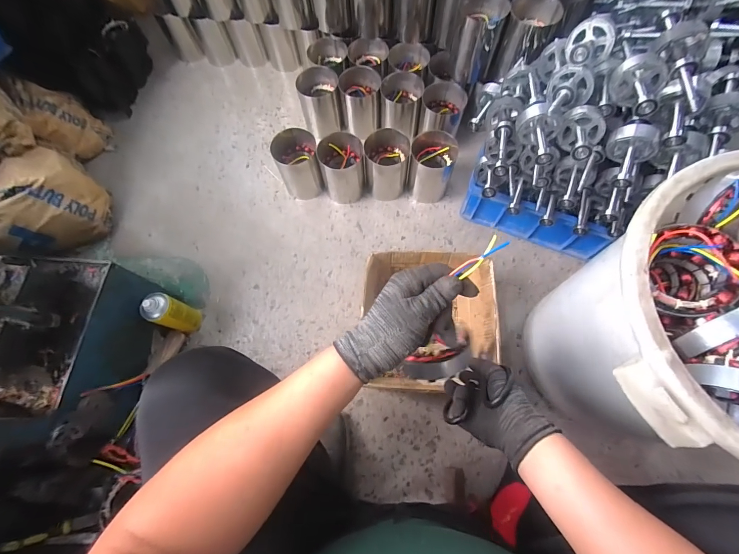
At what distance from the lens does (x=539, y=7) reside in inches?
31.87

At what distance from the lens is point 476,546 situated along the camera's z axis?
1.030ft

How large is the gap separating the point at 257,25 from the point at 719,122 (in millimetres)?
1200

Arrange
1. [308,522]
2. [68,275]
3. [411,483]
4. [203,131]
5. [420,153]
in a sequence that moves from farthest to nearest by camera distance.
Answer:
[203,131]
[420,153]
[411,483]
[68,275]
[308,522]

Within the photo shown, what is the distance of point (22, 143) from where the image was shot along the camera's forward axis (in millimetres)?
830

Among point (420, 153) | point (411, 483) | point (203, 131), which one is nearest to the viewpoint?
point (411, 483)

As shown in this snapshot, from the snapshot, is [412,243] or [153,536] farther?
[412,243]

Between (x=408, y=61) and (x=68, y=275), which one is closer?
(x=68, y=275)

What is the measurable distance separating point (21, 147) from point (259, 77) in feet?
2.32

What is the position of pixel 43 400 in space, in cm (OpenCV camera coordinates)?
(-55.8, 21.1, 56.9)

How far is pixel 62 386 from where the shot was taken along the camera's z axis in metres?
0.58

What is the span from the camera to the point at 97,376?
2.105ft

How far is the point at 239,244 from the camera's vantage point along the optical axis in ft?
3.09

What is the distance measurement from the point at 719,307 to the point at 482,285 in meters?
0.40

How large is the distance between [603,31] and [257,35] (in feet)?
3.25

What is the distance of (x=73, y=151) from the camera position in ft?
3.23

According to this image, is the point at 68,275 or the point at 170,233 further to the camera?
the point at 170,233

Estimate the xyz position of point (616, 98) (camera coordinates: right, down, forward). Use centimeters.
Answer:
(44.4, -32.1, 59.8)

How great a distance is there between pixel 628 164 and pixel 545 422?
496 millimetres

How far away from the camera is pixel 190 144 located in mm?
1058

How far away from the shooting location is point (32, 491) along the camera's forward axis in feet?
2.03

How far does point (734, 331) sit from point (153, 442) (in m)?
0.66

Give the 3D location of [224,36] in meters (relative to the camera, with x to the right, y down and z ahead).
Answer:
(-0.479, -0.792, 1.096)
